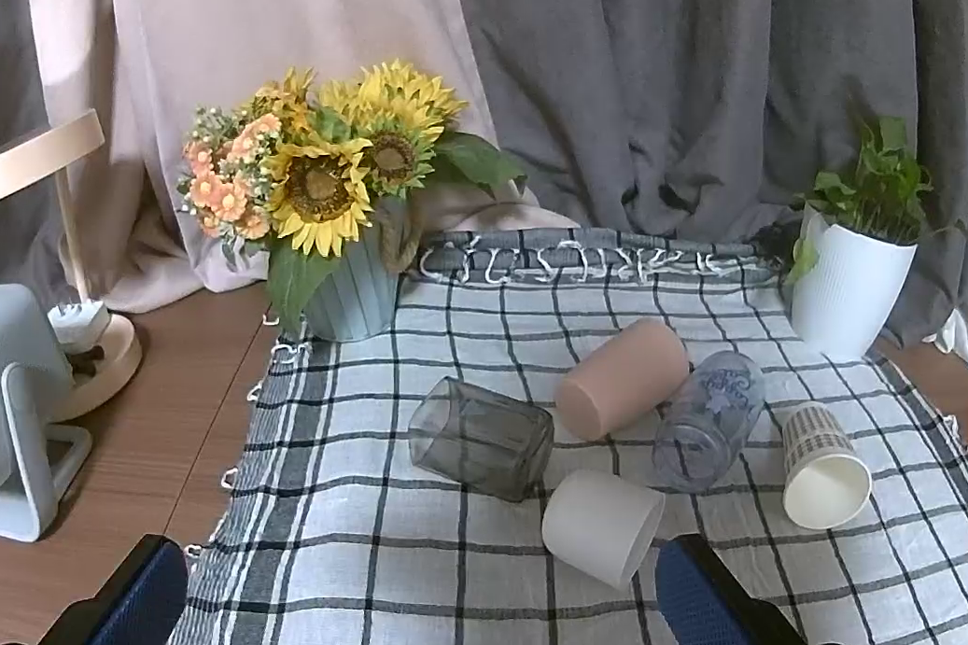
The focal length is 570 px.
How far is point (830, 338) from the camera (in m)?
0.51
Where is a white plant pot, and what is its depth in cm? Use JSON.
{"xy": [845, 296], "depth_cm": 46.8}
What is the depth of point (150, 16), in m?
0.47
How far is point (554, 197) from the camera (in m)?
0.70
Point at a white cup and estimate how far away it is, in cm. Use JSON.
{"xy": [601, 519], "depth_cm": 32.5}
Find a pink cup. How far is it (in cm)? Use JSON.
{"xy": [632, 371], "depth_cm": 43.7}
